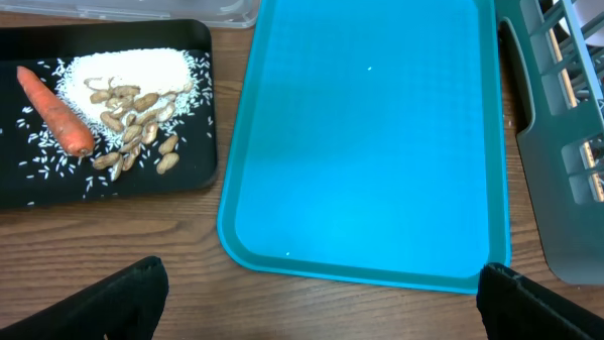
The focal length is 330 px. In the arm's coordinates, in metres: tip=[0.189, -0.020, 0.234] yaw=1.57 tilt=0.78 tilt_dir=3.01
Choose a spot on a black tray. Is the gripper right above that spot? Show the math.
Black tray: pixel (34, 43)
Going straight down, the gripper lands at: (293, 267)
Gap right in the image ≈ -0.278 m
Gap up in the image ≈ 0.222 m
Image right, in the arm's axes = (cos(yaw), sin(yaw)) = (cos(1.57), sin(1.57)) = (0.001, 1.000)
Image up, in the arm's axes = (-sin(yaw), cos(yaw)) = (-1.000, 0.001)
Move = gap right * image right + gap up * image up = -0.278 * (0.001, 1.000) + 0.222 * (-1.000, 0.001) = (-0.222, -0.278) m
Goal = tip + move = (0.189, -0.020) + (-0.222, -0.278) = (-0.033, -0.298) m
Distance to move = sqrt((-0.222)^2 + (-0.278)^2) = 0.356 m
Lined up (within 0.02 m)? 0.356 >= 0.02, so no
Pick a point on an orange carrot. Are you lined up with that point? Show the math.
Orange carrot: pixel (73, 134)
Going straight down, the gripper lands at: (293, 267)
Gap right in the image ≈ -0.212 m
Gap up in the image ≈ 0.118 m
Image right, in the arm's axes = (cos(yaw), sin(yaw)) = (cos(1.57), sin(1.57)) = (0.001, 1.000)
Image up, in the arm's axes = (-sin(yaw), cos(yaw)) = (-1.000, 0.001)
Move = gap right * image right + gap up * image up = -0.212 * (0.001, 1.000) + 0.118 * (-1.000, 0.001) = (-0.118, -0.212) m
Goal = tip + move = (0.189, -0.020) + (-0.118, -0.212) = (0.071, -0.232) m
Distance to move = sqrt((-0.118)^2 + (-0.212)^2) = 0.243 m
Lined up (within 0.02 m)? 0.243 >= 0.02, so no
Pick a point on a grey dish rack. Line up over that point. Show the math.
Grey dish rack: pixel (581, 82)
Going straight down, the gripper lands at: (293, 267)
Gap right in the image ≈ 0.284 m
Gap up in the image ≈ 0.179 m
Image right, in the arm's axes = (cos(yaw), sin(yaw)) = (cos(1.57), sin(1.57)) = (0.001, 1.000)
Image up, in the arm's axes = (-sin(yaw), cos(yaw)) = (-1.000, 0.001)
Move = gap right * image right + gap up * image up = 0.284 * (0.001, 1.000) + 0.179 * (-1.000, 0.001) = (-0.179, 0.284) m
Goal = tip + move = (0.189, -0.020) + (-0.179, 0.284) = (0.010, 0.264) m
Distance to move = sqrt((-0.179)^2 + 0.284^2) = 0.336 m
Already lined up (within 0.02 m)? 0.336 >= 0.02, so no
